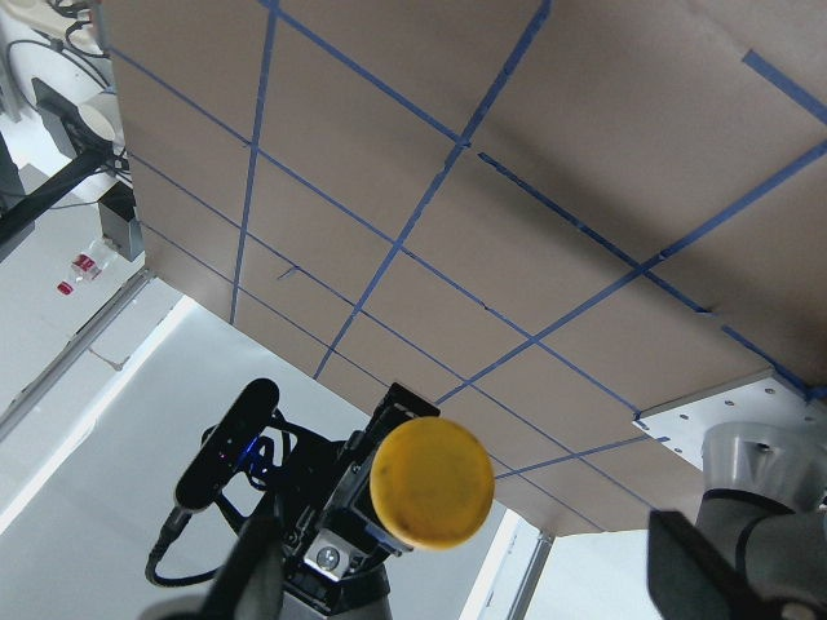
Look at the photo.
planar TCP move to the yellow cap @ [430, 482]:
0.01 m left; 0.01 m up
